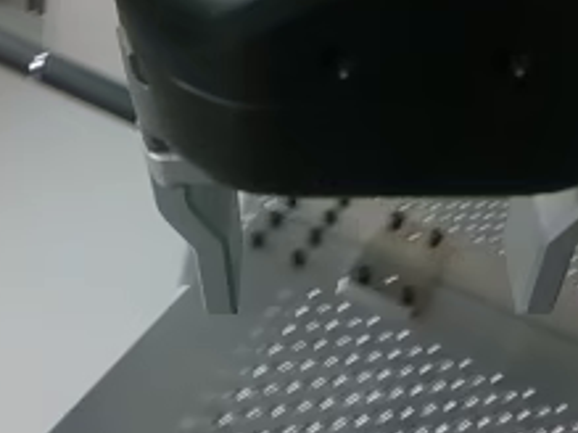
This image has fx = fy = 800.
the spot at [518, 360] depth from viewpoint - 18.9 in.
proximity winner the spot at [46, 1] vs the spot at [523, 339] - The spot at [523, 339].
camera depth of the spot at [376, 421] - 16.2 in.
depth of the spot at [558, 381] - 18.6 in.
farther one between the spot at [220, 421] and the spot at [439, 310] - The spot at [439, 310].
